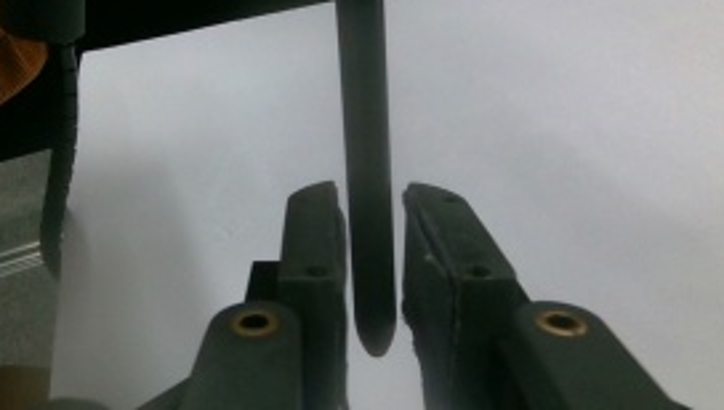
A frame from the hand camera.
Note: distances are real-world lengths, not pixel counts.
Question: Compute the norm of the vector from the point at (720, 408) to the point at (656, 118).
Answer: 7.0 in

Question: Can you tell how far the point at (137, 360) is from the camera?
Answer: 8.7 in

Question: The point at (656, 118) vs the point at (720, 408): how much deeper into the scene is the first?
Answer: 5.1 in

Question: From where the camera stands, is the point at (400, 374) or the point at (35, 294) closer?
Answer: the point at (400, 374)

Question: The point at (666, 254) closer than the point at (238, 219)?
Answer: yes

